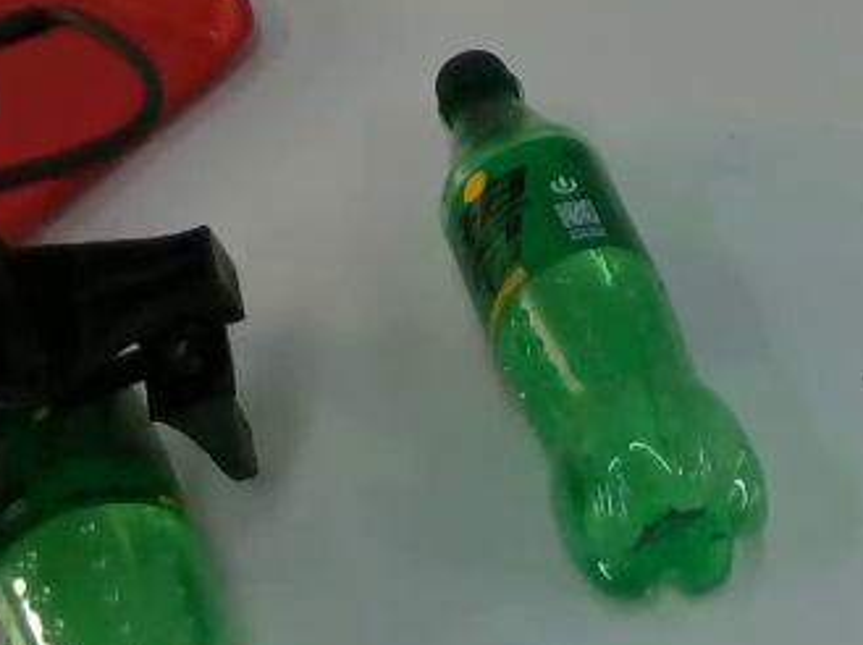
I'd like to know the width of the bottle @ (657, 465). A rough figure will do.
0.06 m.
